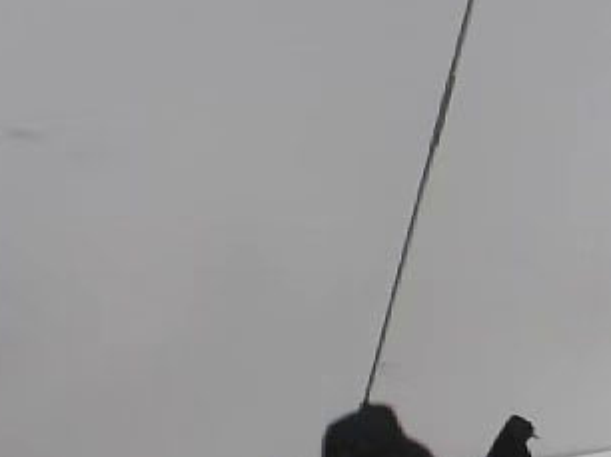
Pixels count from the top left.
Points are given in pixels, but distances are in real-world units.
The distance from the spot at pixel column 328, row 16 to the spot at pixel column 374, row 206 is 11 centimeters.
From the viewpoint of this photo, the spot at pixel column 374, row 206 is 55 centimeters away.
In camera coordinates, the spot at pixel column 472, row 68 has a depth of 55 centimeters.
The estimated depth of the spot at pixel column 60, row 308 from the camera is 49 centimeters.
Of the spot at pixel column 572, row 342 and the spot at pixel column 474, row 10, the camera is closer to the spot at pixel column 474, row 10.
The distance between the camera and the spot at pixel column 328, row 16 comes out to 49 centimeters.
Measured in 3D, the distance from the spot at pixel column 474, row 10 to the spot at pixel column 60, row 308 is 27 centimeters.
